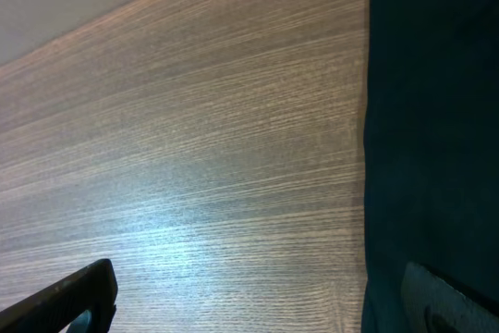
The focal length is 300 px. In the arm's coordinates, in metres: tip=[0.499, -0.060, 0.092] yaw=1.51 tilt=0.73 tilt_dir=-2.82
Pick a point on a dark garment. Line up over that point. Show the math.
Dark garment: at (465, 133)
Going straight down, the gripper lands at: (317, 257)
Gap right in the image ~ 0.087 m
Gap up in the image ~ 0.069 m
Image right, in the arm's axes = (cos(yaw), sin(yaw)) = (cos(1.51), sin(1.51)) = (0.061, 0.998)
Image up, in the arm's axes = (-sin(yaw), cos(yaw)) = (-0.998, 0.061)
Move = gap right * image right + gap up * image up = 0.087 * (0.061, 0.998) + 0.069 * (-0.998, 0.061) = (-0.064, 0.091) m
Goal = tip + move = (0.499, -0.060) + (-0.064, 0.091) = (0.435, 0.031) m
Length of the move = sqrt((-0.064)**2 + 0.091**2) = 0.111 m
Lined up already (within 0.02 m)? 0.111 >= 0.02, so no
